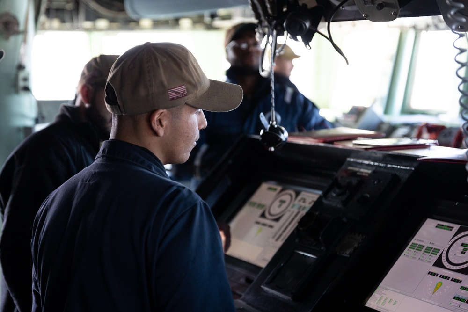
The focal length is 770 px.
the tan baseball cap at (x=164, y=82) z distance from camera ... 1.37 m
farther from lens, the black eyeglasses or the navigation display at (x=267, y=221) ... The black eyeglasses
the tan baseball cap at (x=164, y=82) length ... 0.24 m
